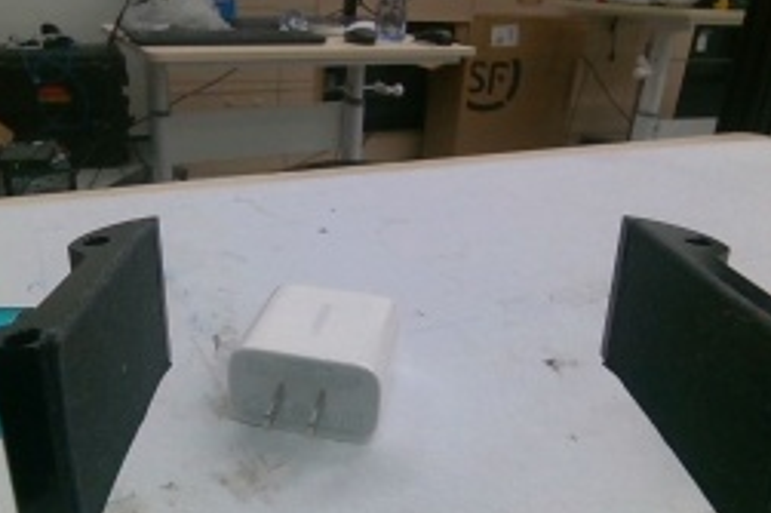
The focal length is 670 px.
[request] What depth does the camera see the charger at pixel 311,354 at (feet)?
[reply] 0.7
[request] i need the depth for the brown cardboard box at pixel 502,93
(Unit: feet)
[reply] 8.9
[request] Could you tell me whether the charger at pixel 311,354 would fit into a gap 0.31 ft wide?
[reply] Yes
